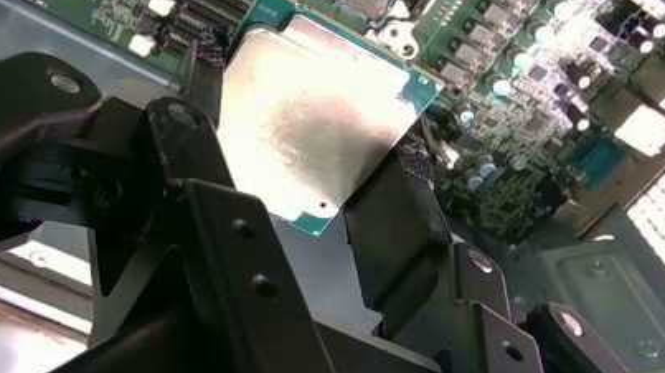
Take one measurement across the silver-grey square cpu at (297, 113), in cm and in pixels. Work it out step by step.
Actual size ≈ 4.2 cm
Endpoints: (224, 70), (379, 163)
Size in the image = √((379 − 224)² + (163 − 70)²) = 181 px
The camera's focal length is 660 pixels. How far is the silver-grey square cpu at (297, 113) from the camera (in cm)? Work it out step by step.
Depth = focal length × actual size ÷ size in the image = 660 × 4.2 ÷ 181 = 15.3 cm
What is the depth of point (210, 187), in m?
0.093
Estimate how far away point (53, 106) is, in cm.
9.8
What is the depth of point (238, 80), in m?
0.140
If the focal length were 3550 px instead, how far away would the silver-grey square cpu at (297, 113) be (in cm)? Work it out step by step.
Depth = focal length × actual size ÷ size in the image = 3550 × 4.2 ÷ 181 = 82.4 cm
